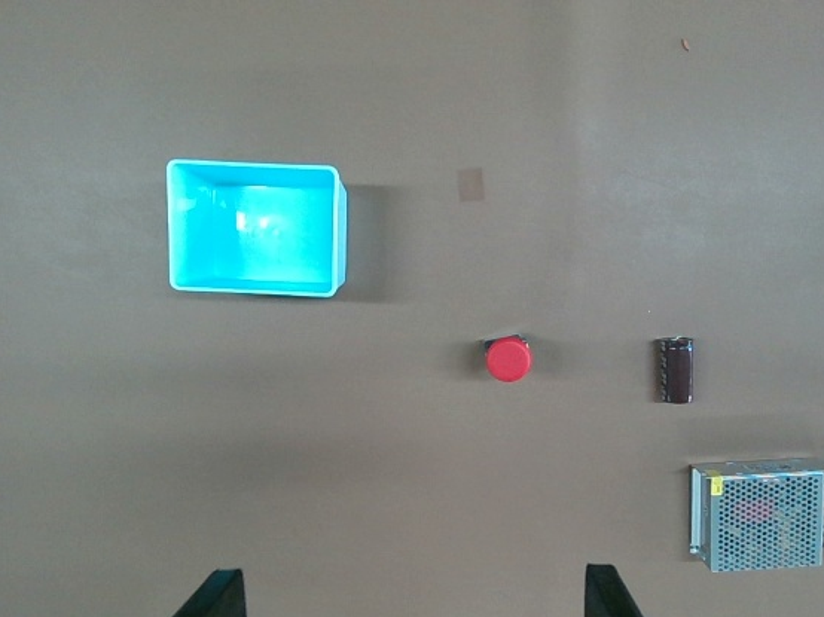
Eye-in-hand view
Q1. How far is the red button from where the picture was taken?
A1. 0.490 meters.

Q2. Compute the lateral displacement of the red button from the center of the fingertips.
A2. 0.056 meters to the right.

